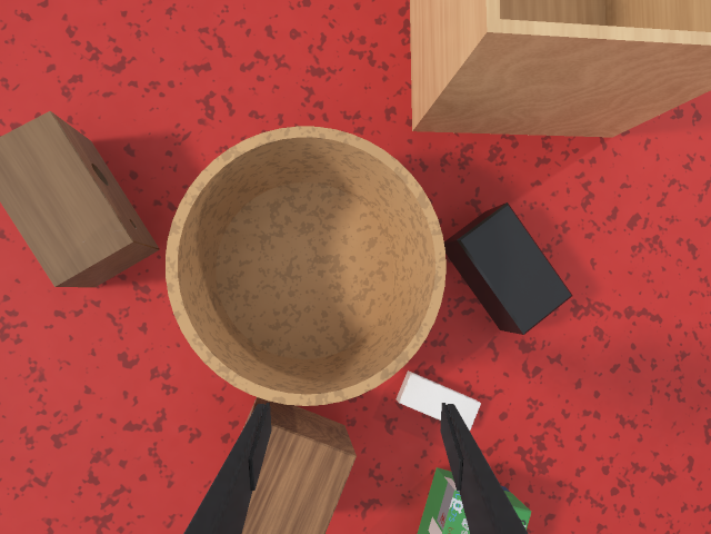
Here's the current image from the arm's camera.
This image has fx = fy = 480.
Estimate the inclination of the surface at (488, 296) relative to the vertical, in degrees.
0

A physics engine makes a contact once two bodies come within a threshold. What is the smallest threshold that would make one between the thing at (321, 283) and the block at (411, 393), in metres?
0.03

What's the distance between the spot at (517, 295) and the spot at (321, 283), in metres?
0.10

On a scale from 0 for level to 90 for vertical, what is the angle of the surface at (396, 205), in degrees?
86

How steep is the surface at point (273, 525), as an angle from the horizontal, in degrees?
0

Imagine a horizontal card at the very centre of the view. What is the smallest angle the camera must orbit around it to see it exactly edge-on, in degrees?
82

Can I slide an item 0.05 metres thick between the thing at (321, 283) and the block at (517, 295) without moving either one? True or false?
false

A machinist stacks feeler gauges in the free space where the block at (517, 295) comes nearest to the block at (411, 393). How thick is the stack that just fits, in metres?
0.04

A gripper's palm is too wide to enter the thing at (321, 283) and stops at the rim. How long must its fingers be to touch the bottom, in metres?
0.06

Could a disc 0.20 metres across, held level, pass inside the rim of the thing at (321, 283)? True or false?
false

